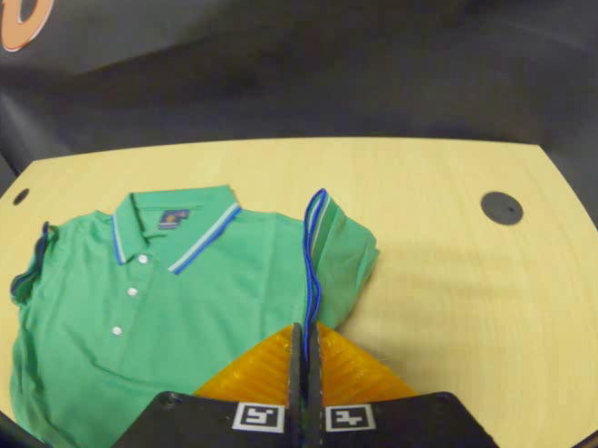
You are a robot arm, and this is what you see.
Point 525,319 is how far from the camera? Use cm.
About 18.6 cm.
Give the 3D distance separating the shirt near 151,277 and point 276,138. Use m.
About 0.316 m.
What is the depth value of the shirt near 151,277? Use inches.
About 10.3 in.
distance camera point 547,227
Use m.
About 0.241 m.
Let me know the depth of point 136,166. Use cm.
About 41.1 cm.
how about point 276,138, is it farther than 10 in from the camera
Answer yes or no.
Yes.
